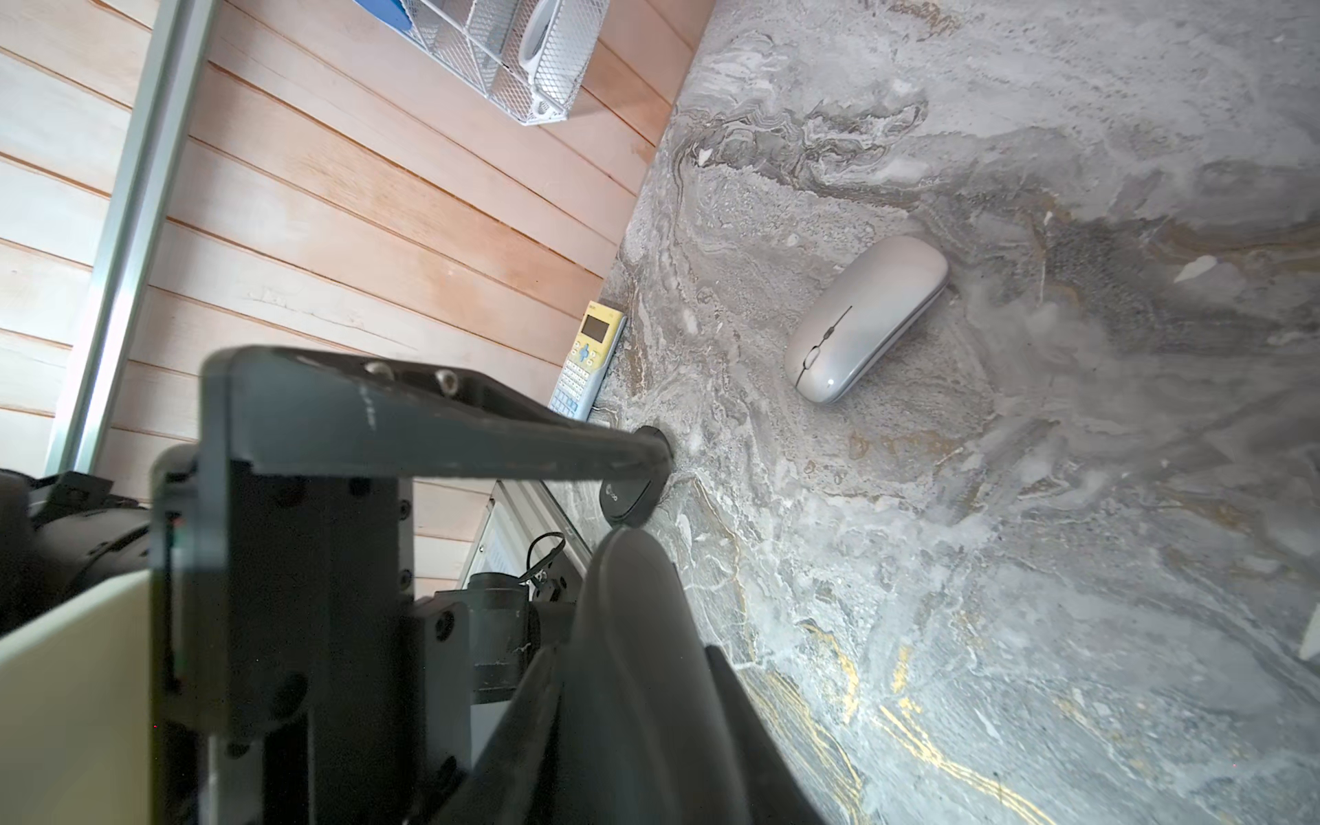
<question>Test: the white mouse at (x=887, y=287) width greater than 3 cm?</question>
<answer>Yes.</answer>
